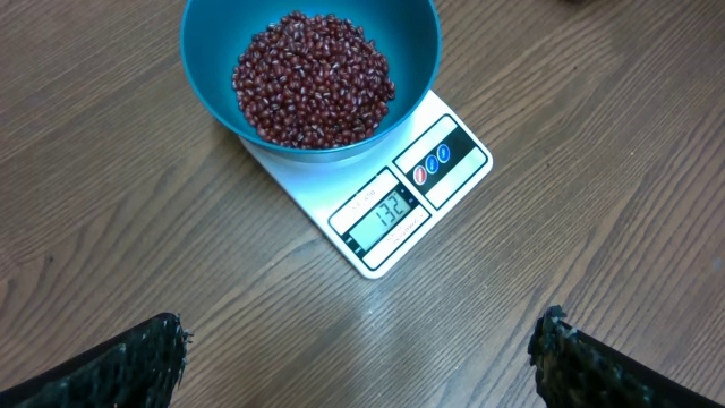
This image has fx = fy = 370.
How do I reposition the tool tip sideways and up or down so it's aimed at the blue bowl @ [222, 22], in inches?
left by 4.0 in; up by 3.0 in
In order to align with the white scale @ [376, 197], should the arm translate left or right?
right
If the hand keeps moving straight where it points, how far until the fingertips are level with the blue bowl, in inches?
8.9 in
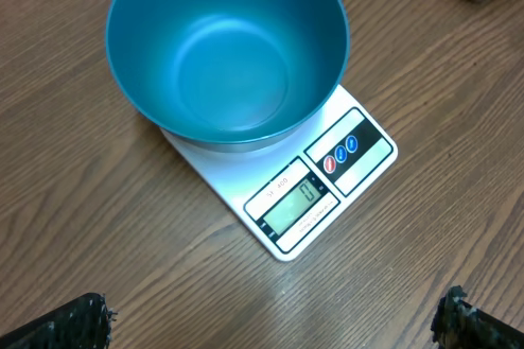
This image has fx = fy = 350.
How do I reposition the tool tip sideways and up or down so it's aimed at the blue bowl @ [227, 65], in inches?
left by 1.7 in; up by 1.6 in
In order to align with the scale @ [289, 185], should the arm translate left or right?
right
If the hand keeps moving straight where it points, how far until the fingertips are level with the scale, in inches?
7.8 in
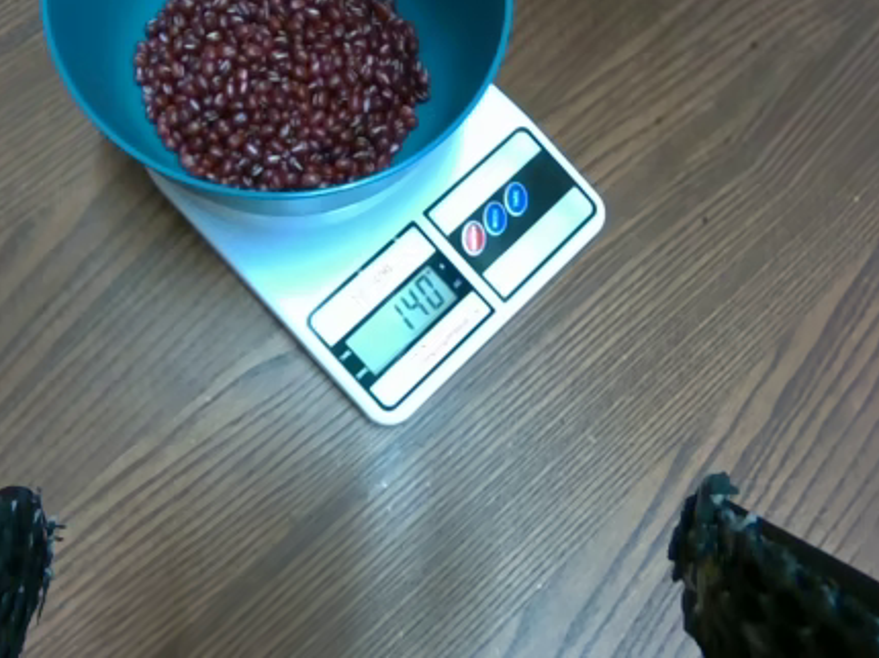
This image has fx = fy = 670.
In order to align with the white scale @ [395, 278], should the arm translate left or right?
right
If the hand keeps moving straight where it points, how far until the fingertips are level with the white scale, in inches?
7.8 in
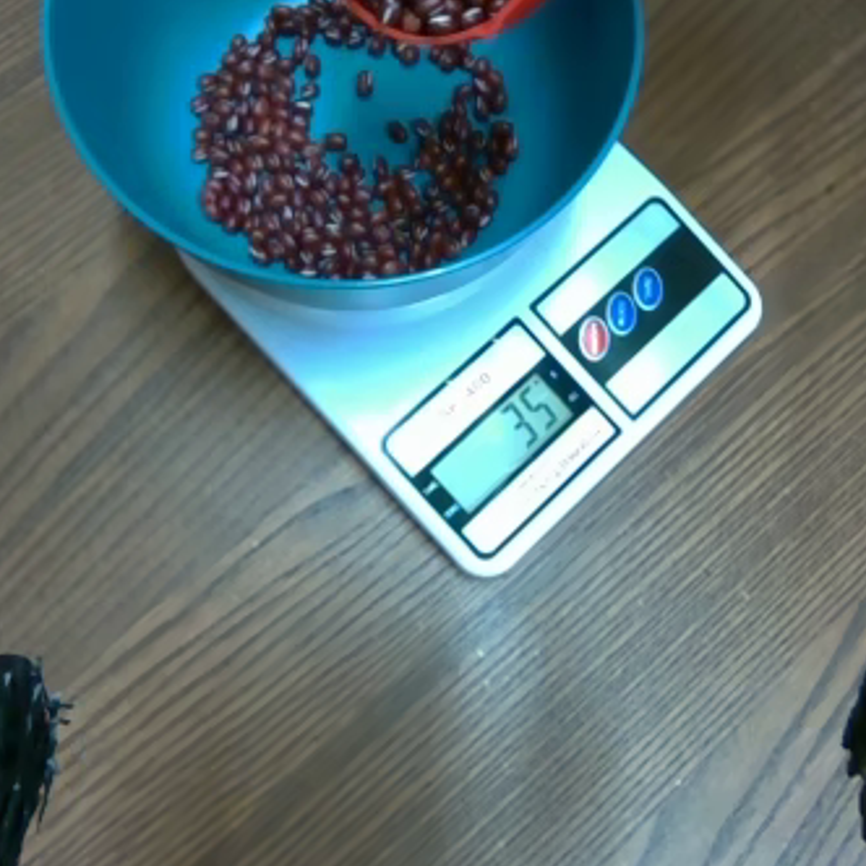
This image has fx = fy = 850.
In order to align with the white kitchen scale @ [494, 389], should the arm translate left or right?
right
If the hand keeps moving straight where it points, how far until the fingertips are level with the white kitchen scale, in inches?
7.8 in
